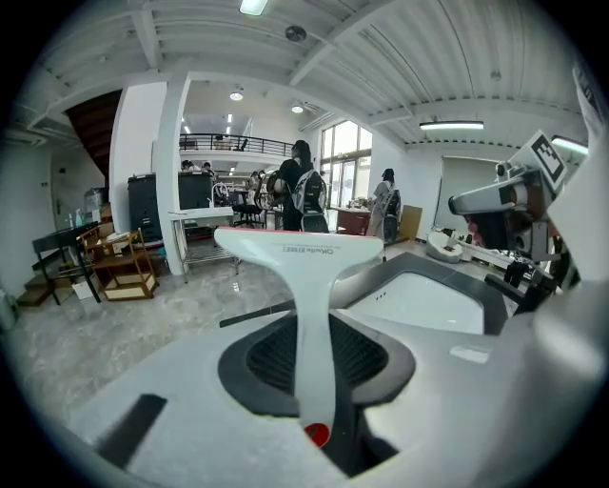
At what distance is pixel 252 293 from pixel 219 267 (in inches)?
30.16

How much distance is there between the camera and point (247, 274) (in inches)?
70.32

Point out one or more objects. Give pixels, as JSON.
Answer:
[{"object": "wide blade", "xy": [297, 245]}, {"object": "handle", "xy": [315, 334]}]

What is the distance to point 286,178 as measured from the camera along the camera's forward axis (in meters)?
1.370

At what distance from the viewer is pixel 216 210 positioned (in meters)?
1.598

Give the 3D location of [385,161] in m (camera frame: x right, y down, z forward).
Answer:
(2.619, -2.725, 4.147)

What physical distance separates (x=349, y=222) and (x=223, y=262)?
92.00 inches

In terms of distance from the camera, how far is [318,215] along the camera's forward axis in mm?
1524

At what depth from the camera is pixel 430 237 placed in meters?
2.748

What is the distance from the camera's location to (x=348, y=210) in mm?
2790

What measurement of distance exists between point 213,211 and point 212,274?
80.7cm

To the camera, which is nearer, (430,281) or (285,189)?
(430,281)

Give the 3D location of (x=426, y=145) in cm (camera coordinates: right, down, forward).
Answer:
(340.1, -278.4, 295.8)

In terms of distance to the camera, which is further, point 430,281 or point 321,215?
point 321,215

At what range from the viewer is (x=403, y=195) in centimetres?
393.8

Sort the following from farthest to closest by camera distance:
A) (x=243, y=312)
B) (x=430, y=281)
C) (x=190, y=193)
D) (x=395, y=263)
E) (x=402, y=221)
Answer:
1. (x=402, y=221)
2. (x=190, y=193)
3. (x=243, y=312)
4. (x=395, y=263)
5. (x=430, y=281)

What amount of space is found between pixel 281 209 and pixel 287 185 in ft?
2.210

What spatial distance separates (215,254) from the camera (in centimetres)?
179.4
